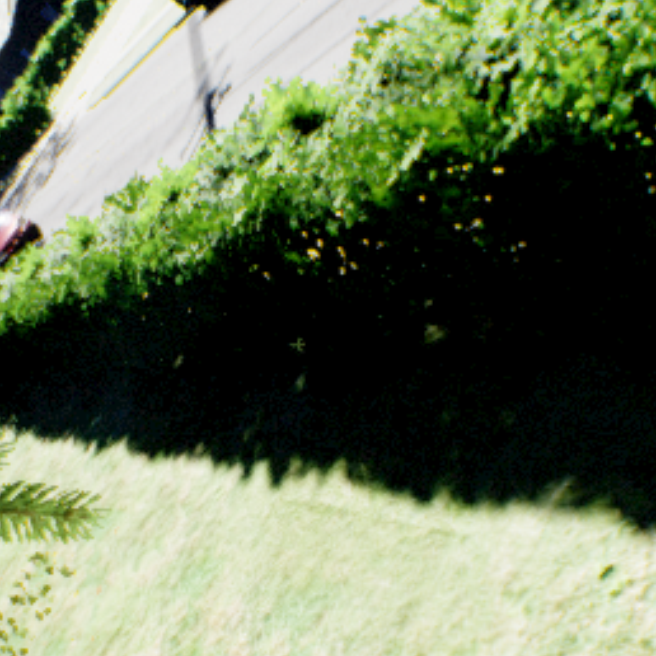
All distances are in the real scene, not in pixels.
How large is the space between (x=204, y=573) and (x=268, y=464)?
3.51 ft

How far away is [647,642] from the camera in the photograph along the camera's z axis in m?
3.58

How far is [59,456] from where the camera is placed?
36.8 feet

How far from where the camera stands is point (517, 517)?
14.9 ft

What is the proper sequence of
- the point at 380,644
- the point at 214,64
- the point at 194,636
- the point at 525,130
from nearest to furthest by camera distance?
the point at 525,130 < the point at 380,644 < the point at 194,636 < the point at 214,64

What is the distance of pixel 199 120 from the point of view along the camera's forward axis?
54.6ft

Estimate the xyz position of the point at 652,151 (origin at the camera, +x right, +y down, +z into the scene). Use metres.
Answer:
(1.25, -0.66, 3.59)

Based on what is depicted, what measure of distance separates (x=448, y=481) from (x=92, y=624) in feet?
14.0

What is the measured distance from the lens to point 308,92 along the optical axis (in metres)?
5.55

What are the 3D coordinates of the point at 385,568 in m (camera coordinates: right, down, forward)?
(0.35, 1.52, 5.02)

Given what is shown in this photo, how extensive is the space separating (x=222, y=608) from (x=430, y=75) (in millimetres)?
3934

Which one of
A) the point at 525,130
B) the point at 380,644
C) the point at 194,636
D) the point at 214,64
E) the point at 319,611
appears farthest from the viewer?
the point at 214,64

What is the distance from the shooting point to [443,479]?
5.16 meters

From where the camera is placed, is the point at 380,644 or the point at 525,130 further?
the point at 380,644

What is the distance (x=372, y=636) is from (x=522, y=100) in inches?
117

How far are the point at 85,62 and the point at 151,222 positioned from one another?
157 ft

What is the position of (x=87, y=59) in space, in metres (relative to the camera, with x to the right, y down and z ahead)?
(-14.63, -15.65, 50.39)

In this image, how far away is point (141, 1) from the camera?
4261 cm

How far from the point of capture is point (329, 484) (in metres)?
6.00

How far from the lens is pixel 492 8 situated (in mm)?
4332

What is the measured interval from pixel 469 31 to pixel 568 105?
3.08 ft

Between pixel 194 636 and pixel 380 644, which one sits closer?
pixel 380 644

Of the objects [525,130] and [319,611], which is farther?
[319,611]
